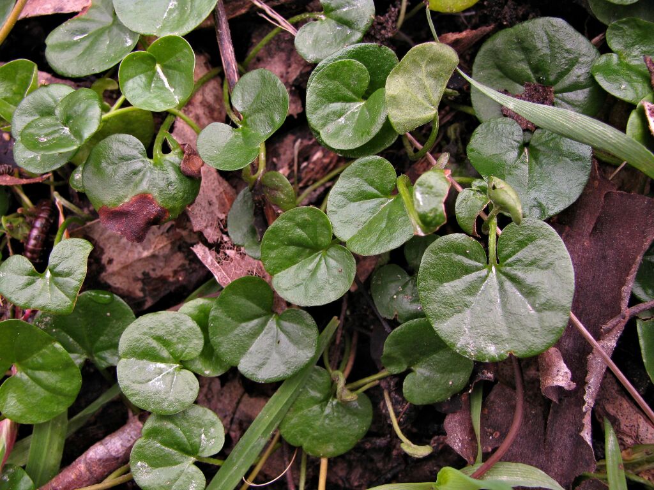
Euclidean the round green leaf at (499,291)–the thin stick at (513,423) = 1 inch
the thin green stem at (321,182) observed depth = 4 inches
